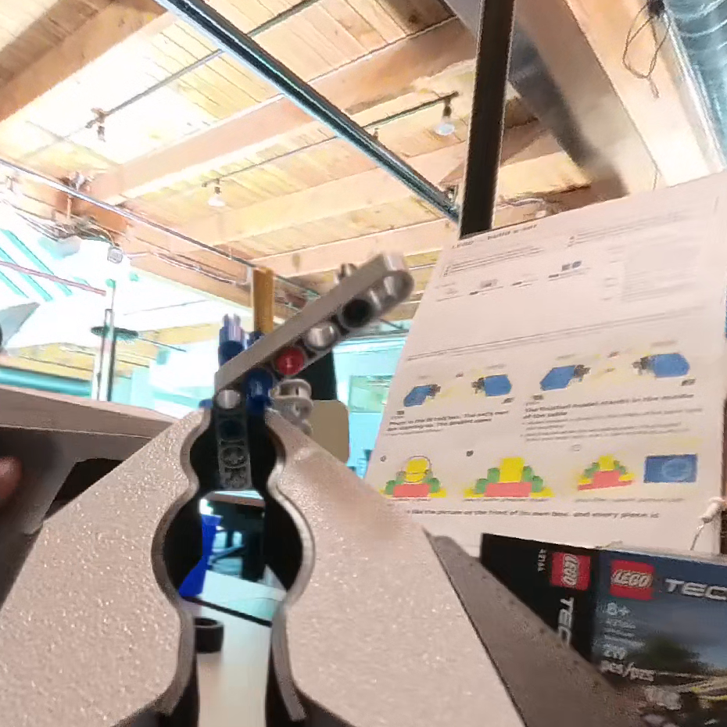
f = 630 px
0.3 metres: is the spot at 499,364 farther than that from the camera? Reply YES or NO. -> YES
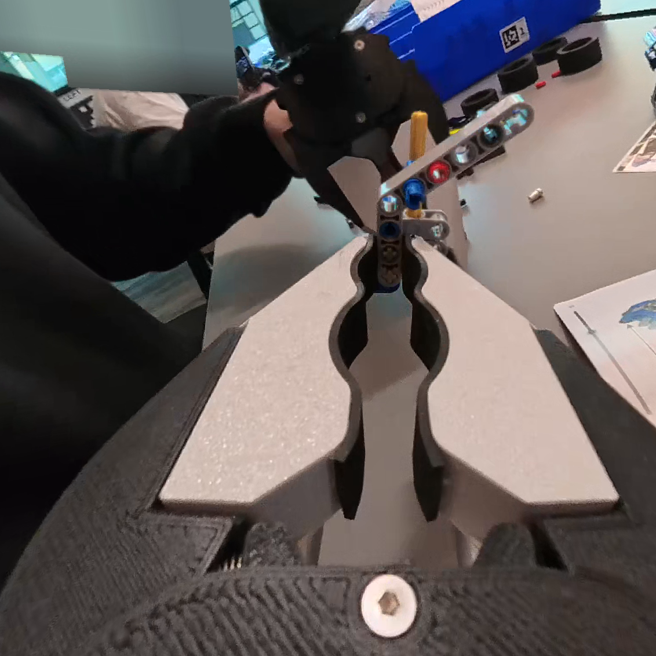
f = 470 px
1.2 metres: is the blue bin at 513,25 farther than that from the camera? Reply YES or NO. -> NO
